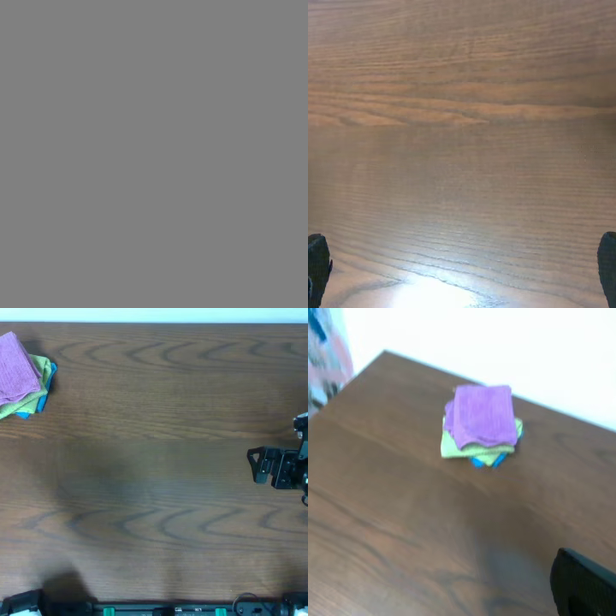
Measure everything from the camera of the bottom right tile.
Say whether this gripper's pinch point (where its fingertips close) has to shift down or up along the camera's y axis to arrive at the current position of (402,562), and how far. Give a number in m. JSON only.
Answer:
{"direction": "down", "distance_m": 0.163}

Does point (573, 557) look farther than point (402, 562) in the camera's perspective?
No

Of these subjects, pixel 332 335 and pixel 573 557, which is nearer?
pixel 573 557

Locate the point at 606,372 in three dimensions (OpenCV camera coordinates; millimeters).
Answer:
(360, -225, 753)

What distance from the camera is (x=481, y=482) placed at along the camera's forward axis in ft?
2.175

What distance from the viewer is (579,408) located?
847mm

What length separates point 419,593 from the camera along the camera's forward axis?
506 millimetres

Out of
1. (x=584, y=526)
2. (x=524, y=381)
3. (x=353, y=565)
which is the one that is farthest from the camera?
(x=524, y=381)

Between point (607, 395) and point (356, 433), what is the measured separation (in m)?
0.670

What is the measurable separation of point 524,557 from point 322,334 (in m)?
0.929

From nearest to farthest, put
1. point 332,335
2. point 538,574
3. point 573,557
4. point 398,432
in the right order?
1. point 573,557
2. point 538,574
3. point 398,432
4. point 332,335

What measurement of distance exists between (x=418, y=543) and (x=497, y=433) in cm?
28.5

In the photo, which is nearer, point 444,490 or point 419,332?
point 444,490

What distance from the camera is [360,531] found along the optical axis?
55.4 centimetres

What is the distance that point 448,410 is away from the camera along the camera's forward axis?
0.674m

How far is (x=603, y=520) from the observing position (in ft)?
2.126

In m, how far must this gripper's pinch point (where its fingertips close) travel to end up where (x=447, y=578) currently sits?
0.475

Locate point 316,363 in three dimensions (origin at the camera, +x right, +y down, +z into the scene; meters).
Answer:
(-0.521, -0.352, 0.929)

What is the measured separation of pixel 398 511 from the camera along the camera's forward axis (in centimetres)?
59.2

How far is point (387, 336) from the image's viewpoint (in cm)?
92.4

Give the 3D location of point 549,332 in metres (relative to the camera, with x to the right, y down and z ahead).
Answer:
(0.217, -0.327, 0.736)

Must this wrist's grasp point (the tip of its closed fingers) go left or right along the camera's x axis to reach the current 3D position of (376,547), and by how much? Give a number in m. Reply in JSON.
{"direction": "left", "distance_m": 0.159}

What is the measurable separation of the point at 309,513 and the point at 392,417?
1.067 feet

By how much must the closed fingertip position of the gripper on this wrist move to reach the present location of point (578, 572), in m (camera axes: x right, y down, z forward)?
(0.048, -0.002, -0.009)

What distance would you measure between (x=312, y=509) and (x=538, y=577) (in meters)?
0.483

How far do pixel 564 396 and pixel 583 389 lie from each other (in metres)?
0.052

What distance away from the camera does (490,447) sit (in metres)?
0.647
